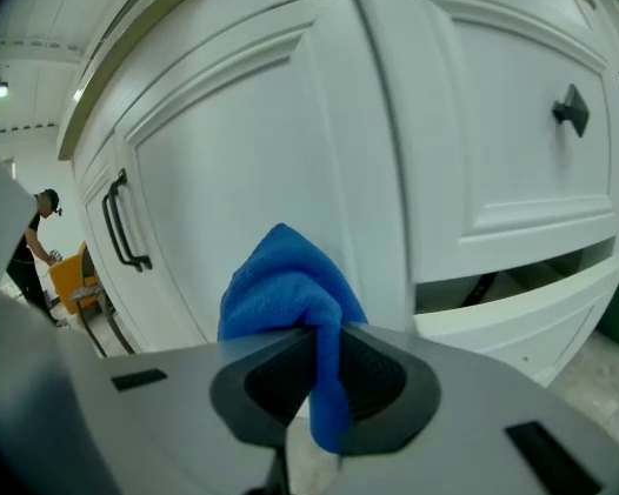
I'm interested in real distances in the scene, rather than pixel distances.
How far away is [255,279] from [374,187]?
9.0 cm

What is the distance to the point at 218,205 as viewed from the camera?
0.436 feet

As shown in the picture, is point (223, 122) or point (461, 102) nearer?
point (461, 102)

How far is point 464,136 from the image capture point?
0.069 metres

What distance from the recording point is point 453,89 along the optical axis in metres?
0.059

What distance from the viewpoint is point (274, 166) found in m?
0.110

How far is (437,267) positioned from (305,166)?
0.367ft

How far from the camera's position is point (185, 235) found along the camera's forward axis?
0.512 feet

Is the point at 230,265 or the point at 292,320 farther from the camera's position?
the point at 230,265

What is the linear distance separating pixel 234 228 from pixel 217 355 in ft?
0.318

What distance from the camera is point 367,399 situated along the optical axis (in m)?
0.073

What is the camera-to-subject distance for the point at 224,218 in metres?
0.136

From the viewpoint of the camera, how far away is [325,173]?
10.4cm

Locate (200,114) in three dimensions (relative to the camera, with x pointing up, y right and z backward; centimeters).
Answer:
(9.9, -8.6, -10.6)

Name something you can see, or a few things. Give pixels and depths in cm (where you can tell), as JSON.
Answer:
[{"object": "blue cloth", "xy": [287, 293], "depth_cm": 10.1}, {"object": "small black knob", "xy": [571, 113]}]

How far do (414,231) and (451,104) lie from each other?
3.22 inches

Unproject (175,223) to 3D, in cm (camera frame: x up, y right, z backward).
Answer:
(2.1, -13.1, -15.4)

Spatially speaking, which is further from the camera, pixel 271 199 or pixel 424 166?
pixel 271 199
